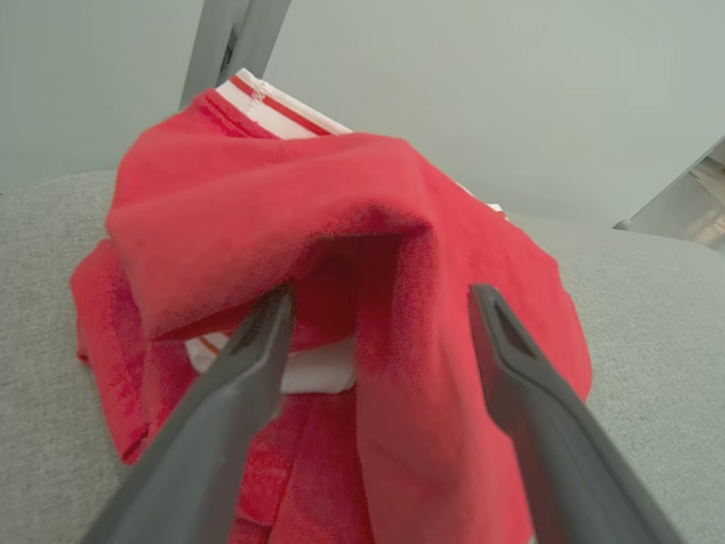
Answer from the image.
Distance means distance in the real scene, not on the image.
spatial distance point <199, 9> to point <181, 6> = 1.7 cm.
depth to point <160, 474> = 6.3 cm.
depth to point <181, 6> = 42.4 cm.
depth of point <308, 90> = 54.0 cm.
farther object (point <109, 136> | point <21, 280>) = Point <109, 136>.
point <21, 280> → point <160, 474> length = 18.8 cm.
